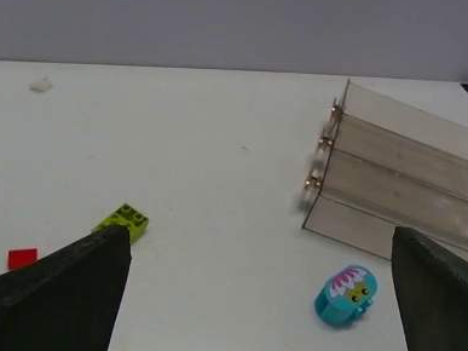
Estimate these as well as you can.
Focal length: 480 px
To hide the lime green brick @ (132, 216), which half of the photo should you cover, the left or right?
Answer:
Left
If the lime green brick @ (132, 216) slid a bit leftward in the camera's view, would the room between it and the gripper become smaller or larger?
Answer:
Larger
